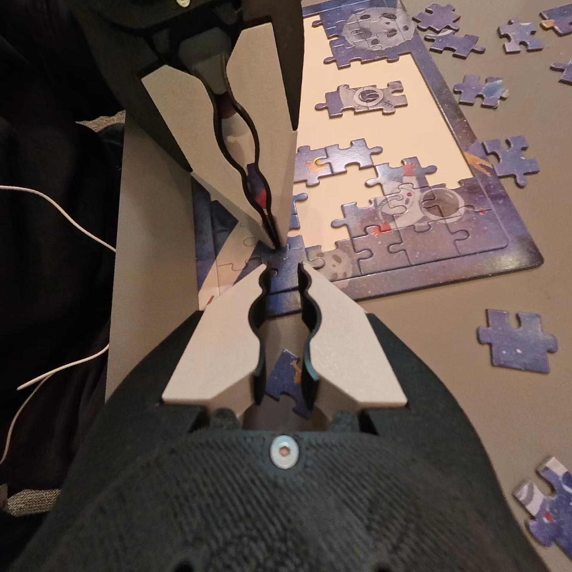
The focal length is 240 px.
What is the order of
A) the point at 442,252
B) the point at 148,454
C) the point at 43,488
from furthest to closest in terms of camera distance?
the point at 43,488, the point at 442,252, the point at 148,454

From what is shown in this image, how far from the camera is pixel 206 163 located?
0.124 m

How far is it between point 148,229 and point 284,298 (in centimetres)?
11.9

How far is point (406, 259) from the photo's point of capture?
15.5cm

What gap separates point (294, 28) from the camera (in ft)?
0.339

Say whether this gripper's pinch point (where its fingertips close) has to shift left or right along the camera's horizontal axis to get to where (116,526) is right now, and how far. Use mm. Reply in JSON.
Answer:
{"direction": "left", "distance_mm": 28}

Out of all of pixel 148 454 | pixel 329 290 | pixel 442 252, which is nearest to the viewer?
pixel 148 454

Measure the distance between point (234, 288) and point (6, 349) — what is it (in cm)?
19.7

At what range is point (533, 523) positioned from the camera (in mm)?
111

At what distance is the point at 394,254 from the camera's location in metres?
0.157

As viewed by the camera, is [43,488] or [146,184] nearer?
[146,184]

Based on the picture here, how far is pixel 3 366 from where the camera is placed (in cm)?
17.7

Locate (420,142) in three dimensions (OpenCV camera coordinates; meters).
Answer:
(0.101, -0.108, 0.181)

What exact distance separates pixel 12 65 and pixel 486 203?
36.7 centimetres

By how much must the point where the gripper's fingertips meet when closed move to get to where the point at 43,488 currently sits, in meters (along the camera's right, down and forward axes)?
(-0.219, 0.197, 0.064)

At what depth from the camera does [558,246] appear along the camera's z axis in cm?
14.7

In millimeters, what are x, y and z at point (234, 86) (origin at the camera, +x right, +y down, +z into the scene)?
(-24, -92, 111)

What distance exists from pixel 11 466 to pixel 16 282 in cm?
17.3

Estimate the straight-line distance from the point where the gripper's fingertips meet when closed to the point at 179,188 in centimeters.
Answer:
11.3

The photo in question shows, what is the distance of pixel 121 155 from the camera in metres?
0.269

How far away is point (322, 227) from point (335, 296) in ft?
0.262

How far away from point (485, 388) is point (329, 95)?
23.9 cm

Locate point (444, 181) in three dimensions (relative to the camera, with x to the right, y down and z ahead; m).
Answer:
(0.112, -0.074, 0.169)

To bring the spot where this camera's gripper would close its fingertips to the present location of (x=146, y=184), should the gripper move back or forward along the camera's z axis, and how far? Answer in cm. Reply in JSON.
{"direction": "forward", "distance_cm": 4.4}

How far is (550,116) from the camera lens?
6.89 inches

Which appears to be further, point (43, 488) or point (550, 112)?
point (43, 488)

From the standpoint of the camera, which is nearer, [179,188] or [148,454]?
[148,454]
